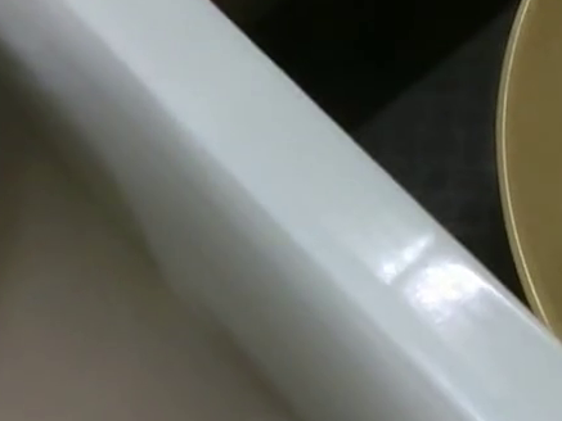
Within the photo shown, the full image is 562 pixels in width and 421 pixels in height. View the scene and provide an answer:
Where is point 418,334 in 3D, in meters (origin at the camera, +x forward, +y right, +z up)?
(0.187, 0.022, -0.020)

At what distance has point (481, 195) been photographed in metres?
0.348

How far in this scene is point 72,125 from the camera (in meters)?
0.295

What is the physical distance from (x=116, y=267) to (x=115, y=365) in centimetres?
3.1

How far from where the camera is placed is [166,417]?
33.4 centimetres

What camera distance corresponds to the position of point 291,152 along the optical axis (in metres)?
0.202

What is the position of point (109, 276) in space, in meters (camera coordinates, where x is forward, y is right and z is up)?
(0.352, -0.051, -0.020)

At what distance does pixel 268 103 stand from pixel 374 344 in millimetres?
47

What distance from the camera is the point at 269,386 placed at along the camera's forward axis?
32.5 cm

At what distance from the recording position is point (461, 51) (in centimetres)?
36.8

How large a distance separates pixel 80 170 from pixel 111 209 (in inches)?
0.57

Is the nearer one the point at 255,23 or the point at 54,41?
the point at 54,41

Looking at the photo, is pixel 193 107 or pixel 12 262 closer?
pixel 193 107

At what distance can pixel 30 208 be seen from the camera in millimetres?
363

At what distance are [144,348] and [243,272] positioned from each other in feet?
0.363

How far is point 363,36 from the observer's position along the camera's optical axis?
373 millimetres

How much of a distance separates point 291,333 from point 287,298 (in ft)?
0.069

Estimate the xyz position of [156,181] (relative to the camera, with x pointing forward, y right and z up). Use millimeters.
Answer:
(253, -27, 6)

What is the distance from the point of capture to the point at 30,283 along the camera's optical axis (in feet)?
1.165

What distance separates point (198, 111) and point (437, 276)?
5.3 cm
